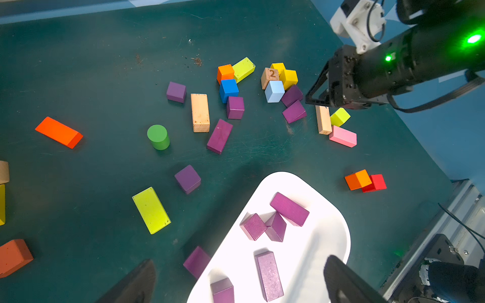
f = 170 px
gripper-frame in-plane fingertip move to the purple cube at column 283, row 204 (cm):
right 8, down 10
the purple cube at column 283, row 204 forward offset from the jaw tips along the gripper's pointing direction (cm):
17
